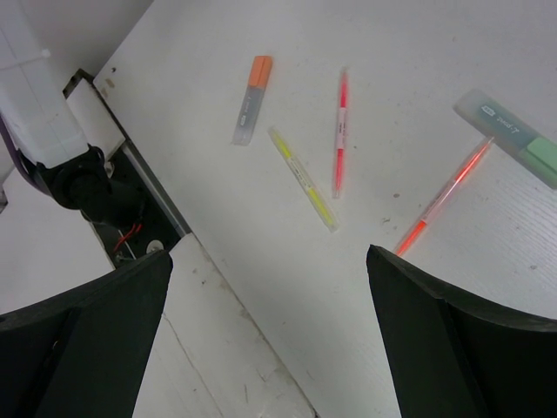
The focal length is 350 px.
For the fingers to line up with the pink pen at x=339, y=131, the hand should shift 73 millimetres right.
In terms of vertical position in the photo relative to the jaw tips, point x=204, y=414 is further down.
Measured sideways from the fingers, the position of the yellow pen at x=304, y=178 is 33 millimetres right.
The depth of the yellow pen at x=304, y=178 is 391 millimetres.
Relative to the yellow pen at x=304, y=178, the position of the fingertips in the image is lower.
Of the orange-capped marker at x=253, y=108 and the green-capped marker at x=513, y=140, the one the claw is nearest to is the green-capped marker.
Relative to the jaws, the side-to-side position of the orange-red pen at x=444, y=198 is 162 millimetres right.
